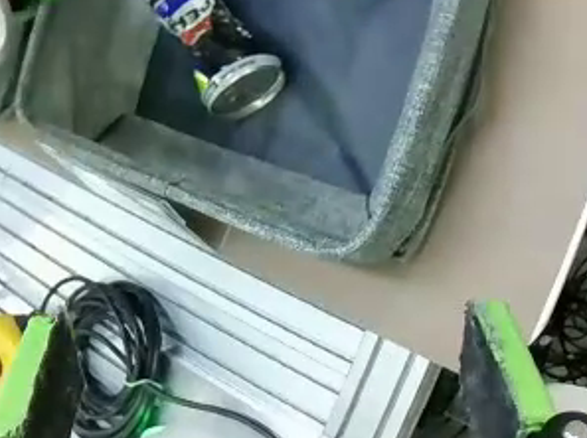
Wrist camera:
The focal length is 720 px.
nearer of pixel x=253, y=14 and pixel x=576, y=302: Pixel x=253, y=14.
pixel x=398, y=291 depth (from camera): 0.428m.
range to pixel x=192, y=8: 0.443m.
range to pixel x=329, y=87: 0.448m.
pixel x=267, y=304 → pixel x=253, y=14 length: 0.267m.
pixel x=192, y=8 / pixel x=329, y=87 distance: 0.101m.
